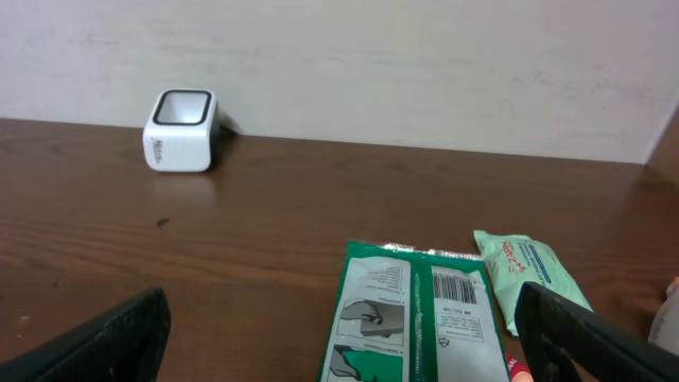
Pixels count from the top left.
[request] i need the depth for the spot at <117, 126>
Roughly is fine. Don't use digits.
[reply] Sixty-two centimetres
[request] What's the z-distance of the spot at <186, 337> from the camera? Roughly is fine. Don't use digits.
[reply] Twenty-seven centimetres
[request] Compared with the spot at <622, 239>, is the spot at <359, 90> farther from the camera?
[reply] Yes
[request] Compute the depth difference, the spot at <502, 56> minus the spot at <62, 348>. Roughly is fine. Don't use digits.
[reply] Forty-eight centimetres
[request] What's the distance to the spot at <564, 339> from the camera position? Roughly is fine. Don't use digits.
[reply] Seven centimetres
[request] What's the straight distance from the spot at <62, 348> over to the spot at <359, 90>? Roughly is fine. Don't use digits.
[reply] Fifty-six centimetres
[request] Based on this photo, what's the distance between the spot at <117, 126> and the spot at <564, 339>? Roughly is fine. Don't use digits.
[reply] Seventy-two centimetres
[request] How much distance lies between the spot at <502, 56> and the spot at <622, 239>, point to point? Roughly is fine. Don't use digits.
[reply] Thirty-one centimetres
